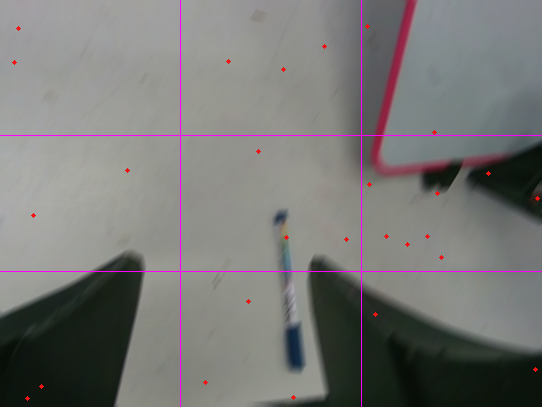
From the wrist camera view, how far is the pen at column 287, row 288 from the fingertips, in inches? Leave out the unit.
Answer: 8.4
